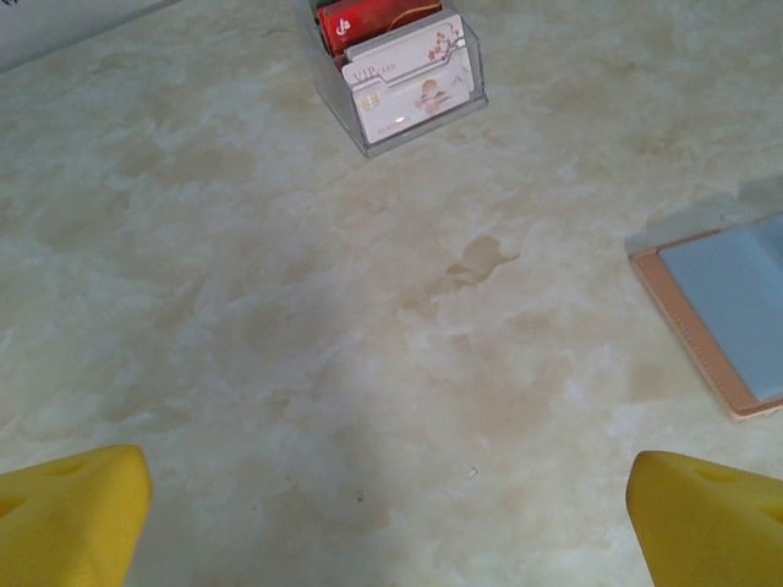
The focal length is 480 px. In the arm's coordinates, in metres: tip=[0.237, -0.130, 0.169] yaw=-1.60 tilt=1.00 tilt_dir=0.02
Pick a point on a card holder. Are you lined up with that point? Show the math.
Card holder: at (722, 318)
Going straight down, the gripper lands at: (409, 541)
Offset right in the image ≈ 0.173 m
Offset up in the image ≈ 0.107 m
Image right, in the arm's axes = (cos(yaw), sin(yaw)) = (cos(-1.60), sin(-1.60)) = (-0.029, -1.000)
Image up, in the arm's axes = (-sin(yaw), cos(yaw)) = (1.000, -0.029)
Move = offset right × image right + offset up × image up = 0.173 × (-0.029, -1.000) + 0.107 × (1.000, -0.029) = (0.102, -0.176) m
New position = tip + move = (0.237, -0.130) + (0.102, -0.176) = (0.339, -0.306) m
Distance to move = √(0.102² + (-0.176)²) = 0.203 m
Lined up (within 0.02 m)? 0.203 ≥ 0.02, so no
